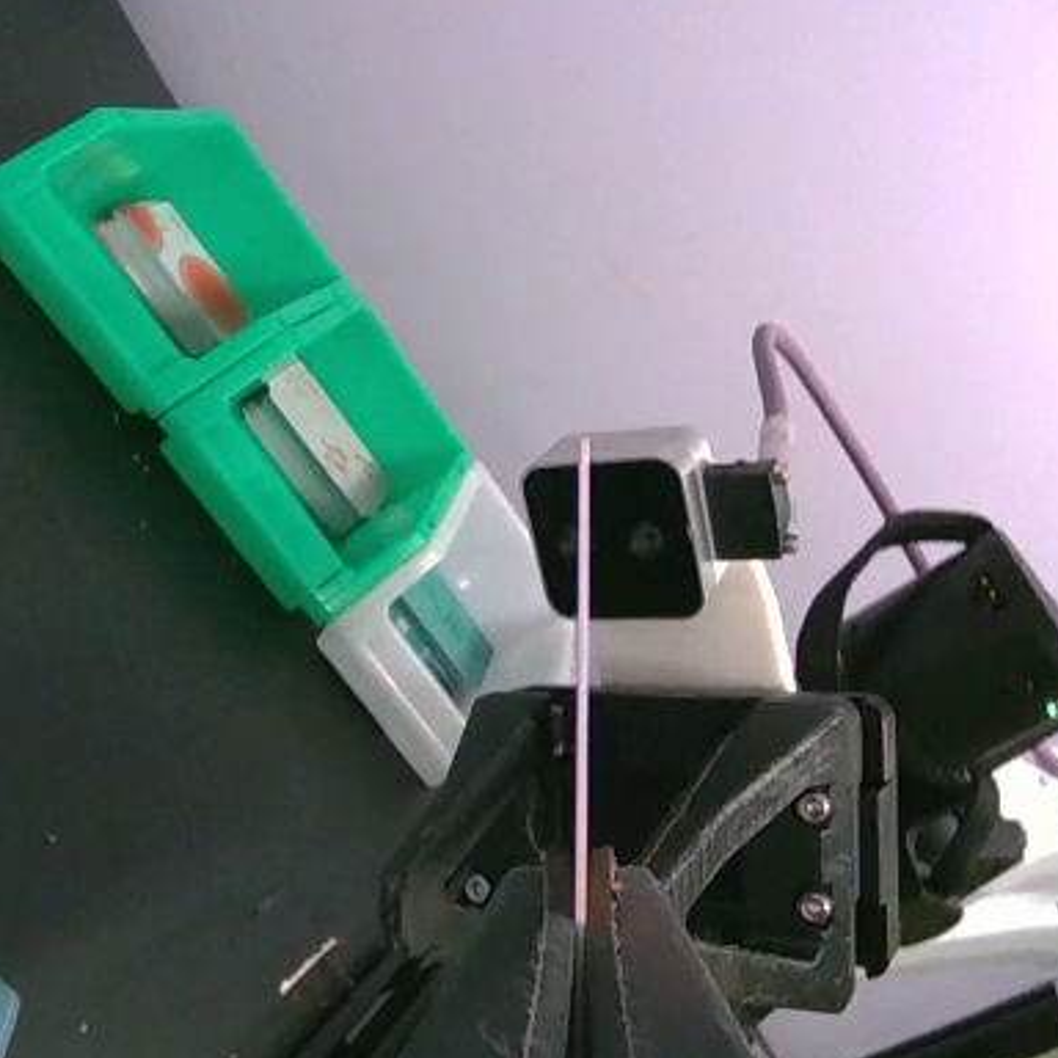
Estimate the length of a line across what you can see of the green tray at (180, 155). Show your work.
True span ≈ 11.9 cm
Opposite edges: (72, 126), (238, 359)
Span in the image = √((238 - 72)² + (359 - 126)²) = 286 px
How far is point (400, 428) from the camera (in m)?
0.64
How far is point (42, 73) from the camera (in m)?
0.60
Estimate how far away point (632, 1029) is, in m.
0.06
